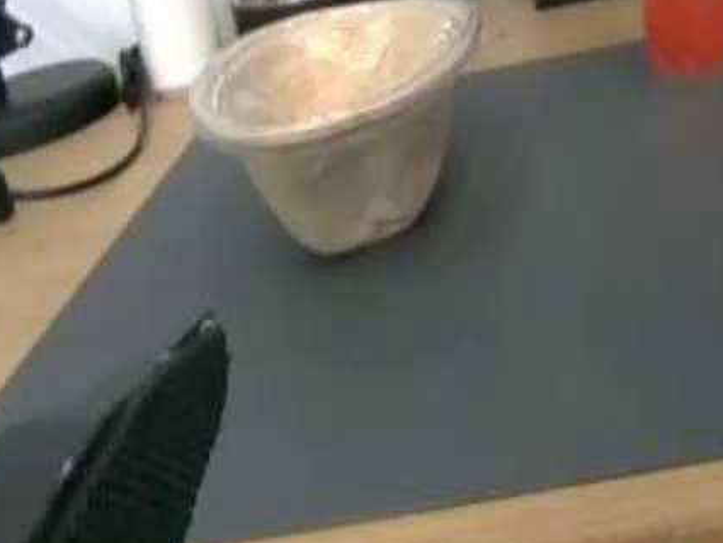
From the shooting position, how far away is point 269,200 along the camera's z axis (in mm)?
396

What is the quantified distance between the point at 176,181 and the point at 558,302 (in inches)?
12.30

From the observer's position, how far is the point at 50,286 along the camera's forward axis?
1.598 feet

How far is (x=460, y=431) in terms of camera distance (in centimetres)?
29.0

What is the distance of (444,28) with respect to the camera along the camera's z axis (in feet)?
1.585

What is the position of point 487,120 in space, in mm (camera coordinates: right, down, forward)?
(85, -74, 536)

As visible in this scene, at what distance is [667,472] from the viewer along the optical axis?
24.6cm

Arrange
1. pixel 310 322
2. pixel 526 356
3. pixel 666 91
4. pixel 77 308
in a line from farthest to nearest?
pixel 666 91
pixel 77 308
pixel 310 322
pixel 526 356

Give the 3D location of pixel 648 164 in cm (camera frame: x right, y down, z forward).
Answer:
(15.5, -4.2, 42.5)

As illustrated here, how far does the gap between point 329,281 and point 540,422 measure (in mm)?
149

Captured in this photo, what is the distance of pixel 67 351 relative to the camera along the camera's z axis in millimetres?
413

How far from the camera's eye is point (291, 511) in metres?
0.282

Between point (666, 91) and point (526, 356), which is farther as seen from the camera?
point (666, 91)

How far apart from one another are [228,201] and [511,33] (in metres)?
0.300

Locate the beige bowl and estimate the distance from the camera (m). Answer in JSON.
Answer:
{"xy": [342, 125], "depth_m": 0.351}

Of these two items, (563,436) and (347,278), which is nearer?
(563,436)

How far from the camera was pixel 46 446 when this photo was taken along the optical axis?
93mm

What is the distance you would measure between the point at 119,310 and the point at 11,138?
344 millimetres
